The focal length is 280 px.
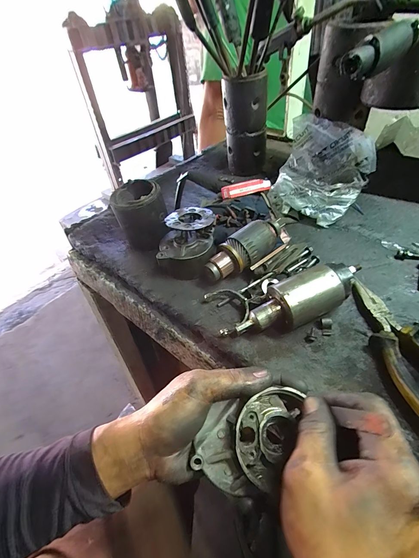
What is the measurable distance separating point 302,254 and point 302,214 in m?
0.10

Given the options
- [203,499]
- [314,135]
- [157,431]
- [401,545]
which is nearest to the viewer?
[401,545]

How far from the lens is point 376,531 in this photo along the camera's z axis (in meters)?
0.15

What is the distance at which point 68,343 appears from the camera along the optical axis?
1.39 metres

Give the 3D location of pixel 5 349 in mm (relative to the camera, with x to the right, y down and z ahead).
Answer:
(-1011, 348, 1391)

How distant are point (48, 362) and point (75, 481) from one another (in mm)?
1287

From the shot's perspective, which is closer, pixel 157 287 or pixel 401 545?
pixel 401 545

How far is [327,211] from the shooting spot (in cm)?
45.2

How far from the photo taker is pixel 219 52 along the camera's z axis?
507 mm

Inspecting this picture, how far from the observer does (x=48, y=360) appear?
132.9 centimetres

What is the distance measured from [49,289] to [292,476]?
7.504ft

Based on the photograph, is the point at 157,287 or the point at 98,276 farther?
the point at 98,276

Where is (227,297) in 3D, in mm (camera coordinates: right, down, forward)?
(24, 25, 373)

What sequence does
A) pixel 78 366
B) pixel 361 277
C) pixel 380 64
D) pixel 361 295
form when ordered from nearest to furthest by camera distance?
pixel 380 64 → pixel 361 295 → pixel 361 277 → pixel 78 366

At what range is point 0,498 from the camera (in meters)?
0.24

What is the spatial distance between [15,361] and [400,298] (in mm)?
1555

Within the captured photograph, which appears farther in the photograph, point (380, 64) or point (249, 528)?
point (249, 528)

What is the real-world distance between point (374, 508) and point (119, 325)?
0.53 meters

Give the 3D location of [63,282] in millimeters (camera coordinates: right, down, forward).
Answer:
(-1115, 28, 2138)

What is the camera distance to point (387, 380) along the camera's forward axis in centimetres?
27.7

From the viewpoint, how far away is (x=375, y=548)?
0.14 metres

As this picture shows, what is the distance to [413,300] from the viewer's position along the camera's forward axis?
0.34 m

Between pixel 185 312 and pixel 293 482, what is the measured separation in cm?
22.8
